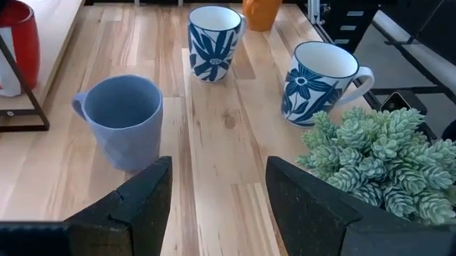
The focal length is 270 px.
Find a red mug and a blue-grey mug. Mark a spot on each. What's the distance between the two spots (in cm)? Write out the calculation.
Red mug: at (15, 23), depth: about 31.6 cm
Blue-grey mug: at (119, 107), depth: about 35.5 cm
Offset across the image: about 14.9 cm
Depth offset = 35.5 - 31.6 = 3.9 cm
Total distance = sqrt(offset across the image^2 + depth offset^2) = sqrt(14.9^2 + 3.9^2) = 15.4 cm
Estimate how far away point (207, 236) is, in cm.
30.5
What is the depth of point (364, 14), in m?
0.74
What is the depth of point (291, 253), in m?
0.09
